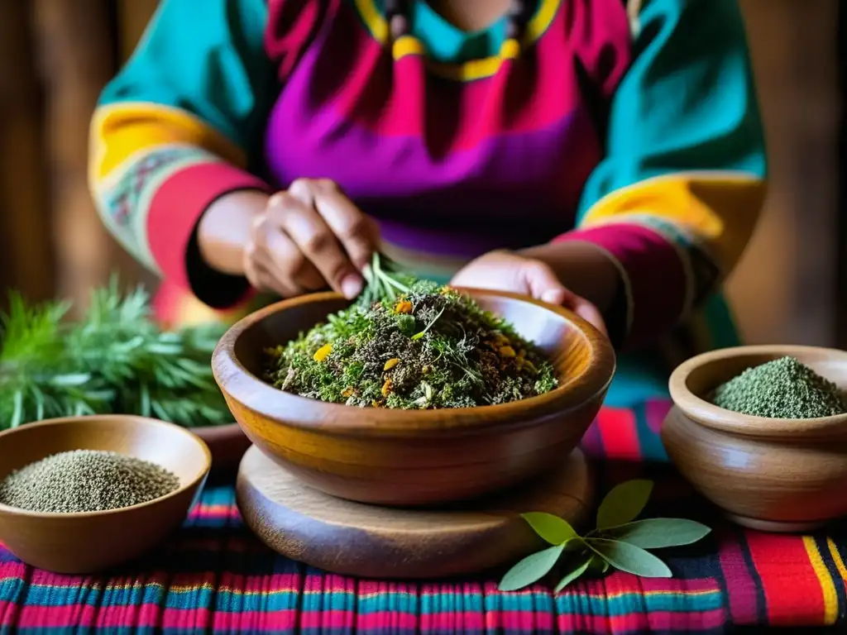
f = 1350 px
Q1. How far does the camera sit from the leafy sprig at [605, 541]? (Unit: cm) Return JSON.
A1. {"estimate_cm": 83.3}

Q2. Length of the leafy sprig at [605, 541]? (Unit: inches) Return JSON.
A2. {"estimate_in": 5.1}

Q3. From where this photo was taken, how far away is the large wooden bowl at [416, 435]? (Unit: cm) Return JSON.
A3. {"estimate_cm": 76.0}

